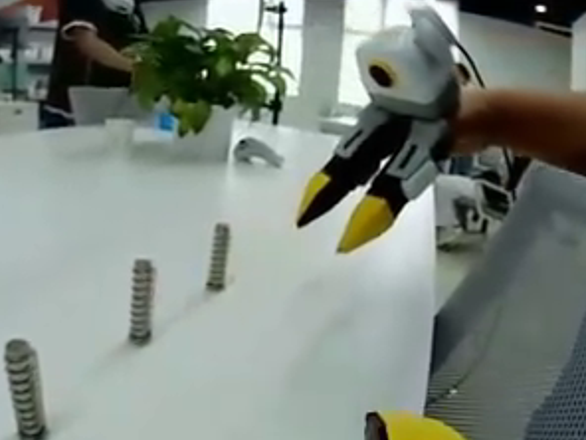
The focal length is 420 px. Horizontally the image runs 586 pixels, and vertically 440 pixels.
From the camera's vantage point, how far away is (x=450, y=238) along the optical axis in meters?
3.006

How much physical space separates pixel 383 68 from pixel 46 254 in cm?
35.0

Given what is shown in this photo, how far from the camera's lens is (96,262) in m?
0.362

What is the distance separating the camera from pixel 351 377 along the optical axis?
27.0cm

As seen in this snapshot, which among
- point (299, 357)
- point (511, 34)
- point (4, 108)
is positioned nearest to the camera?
point (299, 357)

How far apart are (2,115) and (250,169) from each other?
2.634m

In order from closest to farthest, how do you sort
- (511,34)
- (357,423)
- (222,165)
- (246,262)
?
(357,423), (246,262), (222,165), (511,34)

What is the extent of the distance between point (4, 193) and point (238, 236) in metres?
0.364

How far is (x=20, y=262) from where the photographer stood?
32.7 cm

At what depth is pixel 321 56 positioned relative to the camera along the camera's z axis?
191.55 inches

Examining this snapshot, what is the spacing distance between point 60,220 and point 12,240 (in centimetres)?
8.0

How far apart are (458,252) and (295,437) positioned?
9.579 feet

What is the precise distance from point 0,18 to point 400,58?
421.6cm

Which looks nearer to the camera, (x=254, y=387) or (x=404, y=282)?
(x=254, y=387)

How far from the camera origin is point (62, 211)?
48.0cm

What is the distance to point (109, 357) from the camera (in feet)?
0.777

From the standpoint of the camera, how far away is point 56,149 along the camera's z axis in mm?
887

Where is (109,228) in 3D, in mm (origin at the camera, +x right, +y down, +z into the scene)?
(-210, 10, 450)

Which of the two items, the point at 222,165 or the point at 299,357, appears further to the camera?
the point at 222,165

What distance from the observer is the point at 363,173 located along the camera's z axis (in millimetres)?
355

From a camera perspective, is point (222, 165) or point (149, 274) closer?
point (149, 274)

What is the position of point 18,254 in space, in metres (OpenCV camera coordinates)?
(-0.263, 0.035, 0.342)

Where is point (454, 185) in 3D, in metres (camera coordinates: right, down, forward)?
(1.199, -0.245, 2.912)
